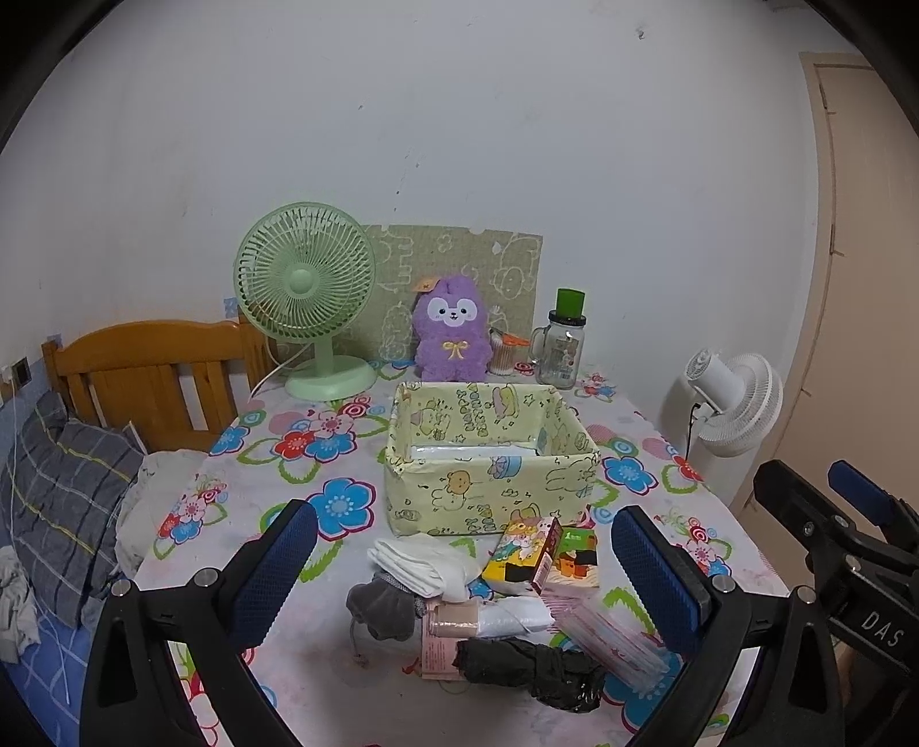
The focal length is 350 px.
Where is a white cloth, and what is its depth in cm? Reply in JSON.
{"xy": [425, 563], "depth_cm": 23.4}
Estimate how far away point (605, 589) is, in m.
0.278
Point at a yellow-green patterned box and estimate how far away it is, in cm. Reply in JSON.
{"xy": [544, 476], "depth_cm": 30.6}
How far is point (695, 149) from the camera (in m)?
0.570
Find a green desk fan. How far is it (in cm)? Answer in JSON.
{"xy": [304, 273], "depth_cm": 42.6}
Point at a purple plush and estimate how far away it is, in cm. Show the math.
Pixel: (451, 315)
Endpoints: (416, 331), (486, 327)
Span in pixels = sqrt((486 - 416)^2 + (331 - 327)^2) = 70 px
Physical span ≈ 13.0 cm
Distance from the camera = focal length * physical span / span in pixels = 350 * 13.0 / 70 = 65.0 cm
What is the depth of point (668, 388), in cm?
88.2
